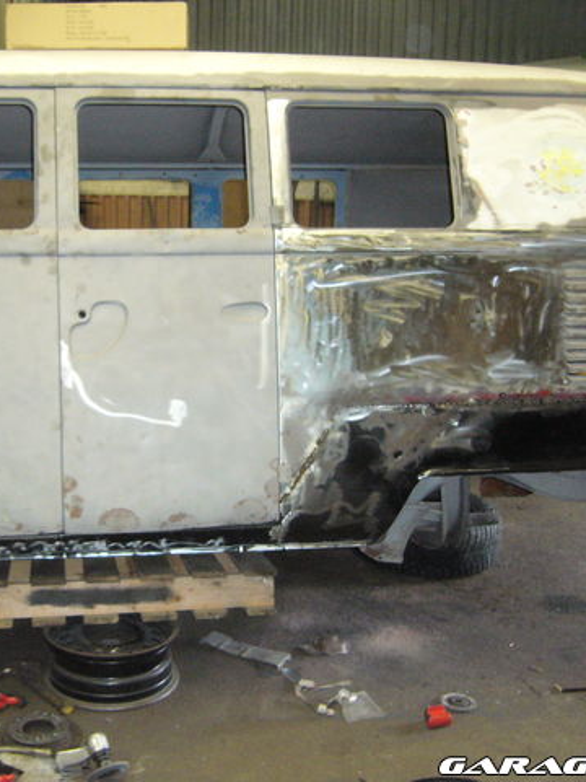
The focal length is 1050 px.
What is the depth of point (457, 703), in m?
2.950
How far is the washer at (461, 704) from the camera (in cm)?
295.7
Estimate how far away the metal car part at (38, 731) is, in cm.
279.7
